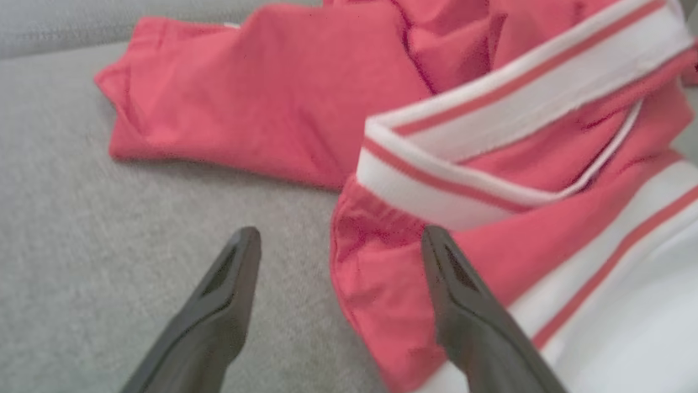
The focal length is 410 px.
the surface at 623,316 to the surface at 313,225 straight line - 9 centimeters
nearer item, the surface at 459,160 vs the surface at 372,66 - the surface at 459,160
the surface at 400,284 camera range - 10 centimeters
the surface at 50,87 depth beyond the surface at 623,316 - 9 centimeters
distance the surface at 459,160 to the surface at 372,66 - 5 centimeters
straight-line distance the surface at 400,284 to the surface at 50,87 - 20 centimeters
the surface at 313,225 observed depth - 14 centimeters
the surface at 412,21 camera depth - 17 centimeters
